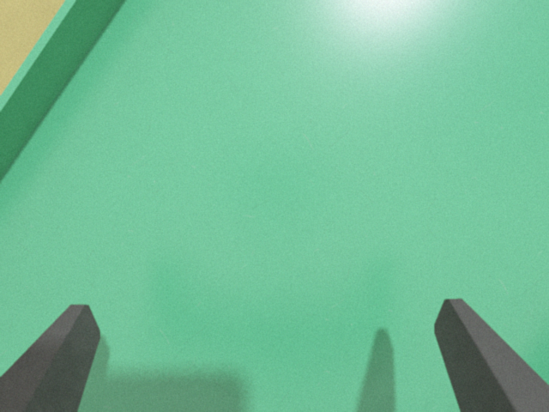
**Question:** Along the approach vector, what's the offset from the TCP to the tray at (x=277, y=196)? Measure in m. Tell me briefly.
**Answer:** Close to 0.039 meters.

**Question:** Point (x=39, y=0) is to the right of the end effector, true? Yes or no?
**Answer:** No

**Question:** Does the TCP fall short of point (x=162, y=25) after 0.04 meters along its heading? Yes or no?
**Answer:** Yes

**Question:** Before grasping point (x=162, y=25), should you move the gripper right? Yes or no?
**Answer:** No

**Question:** How far to the side of the end effector does the tray lie? Measure in m. Tell me briefly.
**Answer:** Approximately 0.003 meters right.

**Question:** how far forward must the claw go to be level with point (x=39, y=0)
Measure in m. Tell me briefly.
**Answer:** Roughly 0.078 meters ahead of the tips.

**Question:** Give me the fingertip distance to point (x=261, y=342). Measure in m. Tell me briefly.
**Answer:** roughly 0.033 meters

